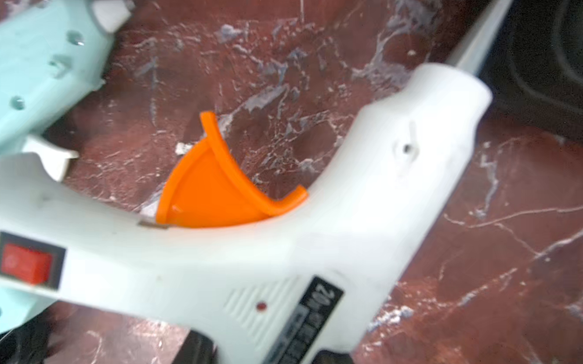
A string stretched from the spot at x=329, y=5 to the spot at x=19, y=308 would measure 180 mm.
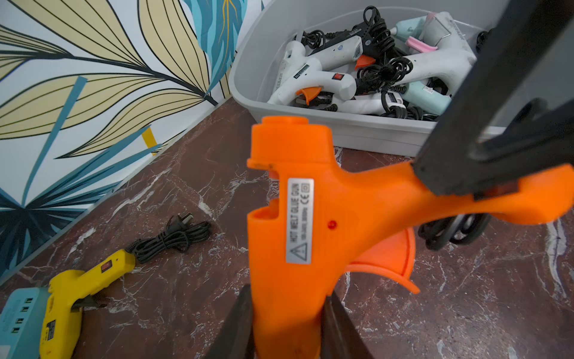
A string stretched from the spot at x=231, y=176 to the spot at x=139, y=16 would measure 259 mm.
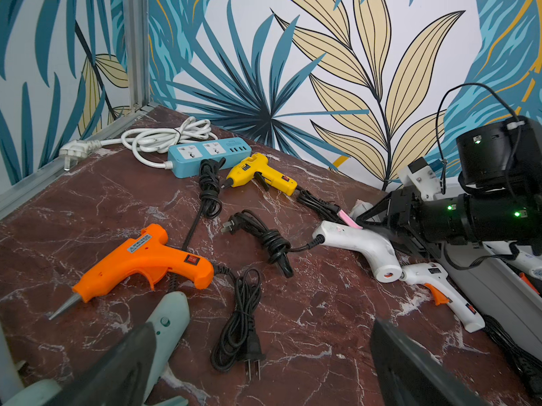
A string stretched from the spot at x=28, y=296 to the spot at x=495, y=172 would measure 508 mm.
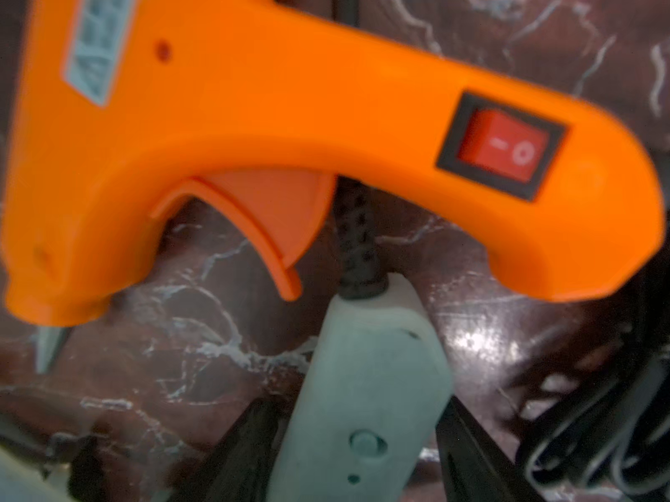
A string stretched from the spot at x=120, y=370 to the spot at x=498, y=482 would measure 117 mm.
